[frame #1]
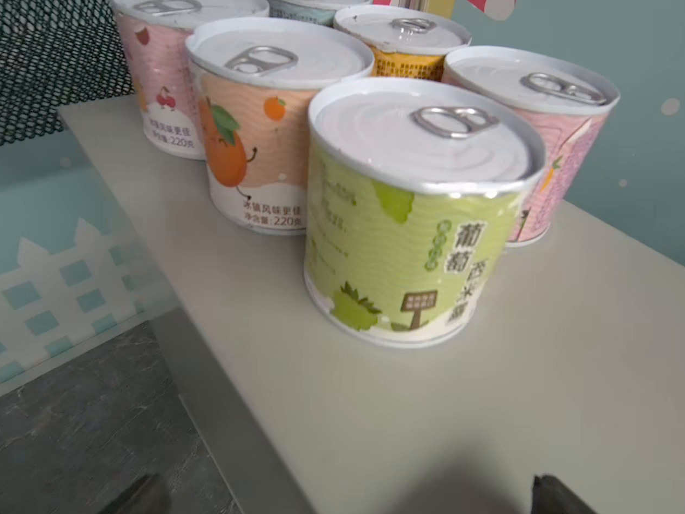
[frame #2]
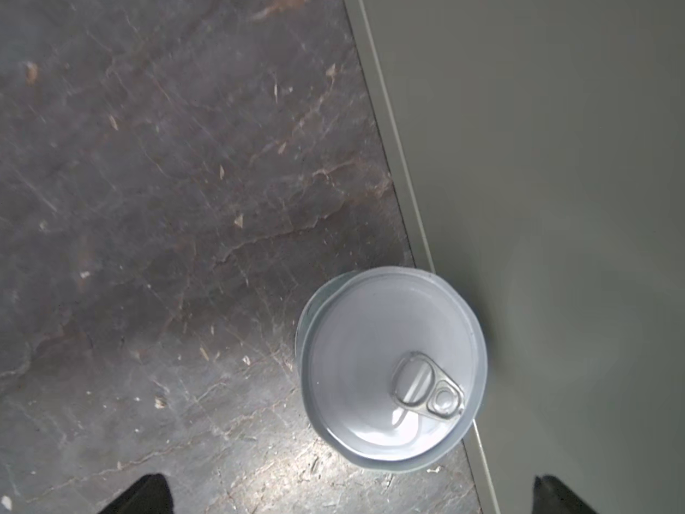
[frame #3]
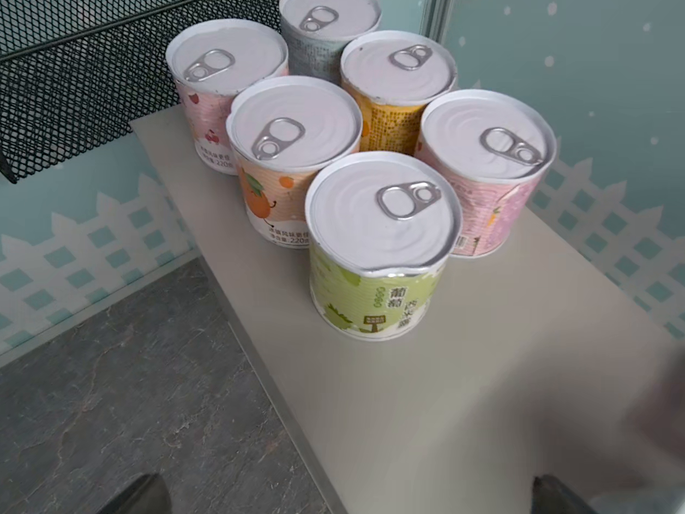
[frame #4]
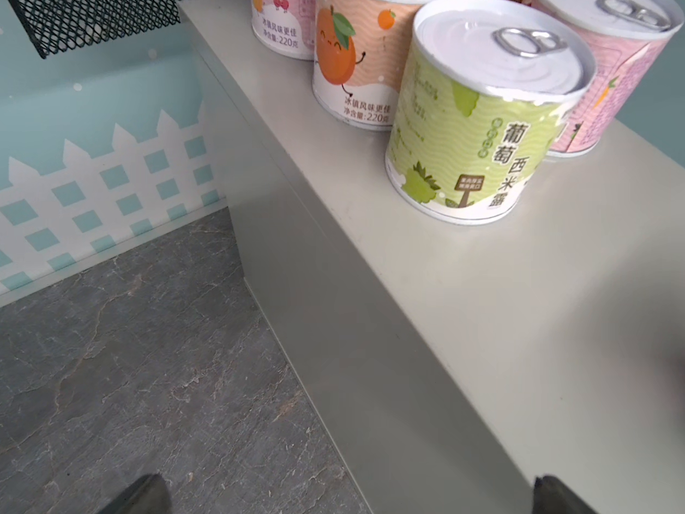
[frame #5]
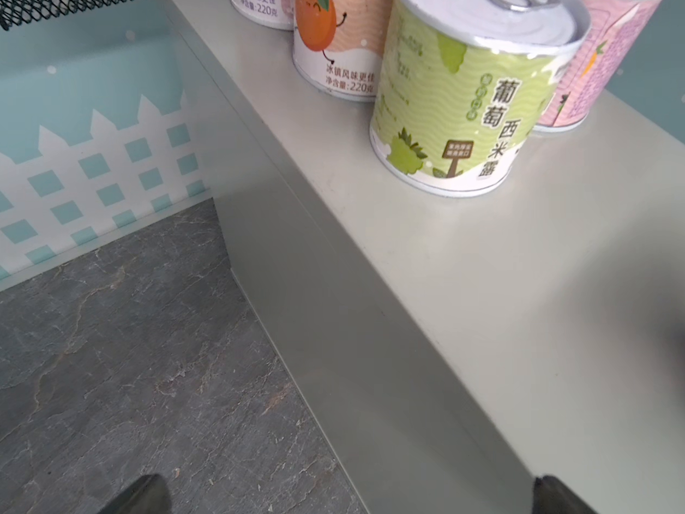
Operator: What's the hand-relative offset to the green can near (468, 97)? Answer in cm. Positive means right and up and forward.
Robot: +4.7, +8.6, +9.0
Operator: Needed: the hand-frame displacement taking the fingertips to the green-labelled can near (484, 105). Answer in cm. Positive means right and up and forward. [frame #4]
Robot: +5.3, +8.4, +8.8
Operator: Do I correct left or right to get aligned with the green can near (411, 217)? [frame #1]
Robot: right
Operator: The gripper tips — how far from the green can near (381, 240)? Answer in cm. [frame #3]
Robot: 10.4
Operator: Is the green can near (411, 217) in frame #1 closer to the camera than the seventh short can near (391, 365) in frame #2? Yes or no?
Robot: yes
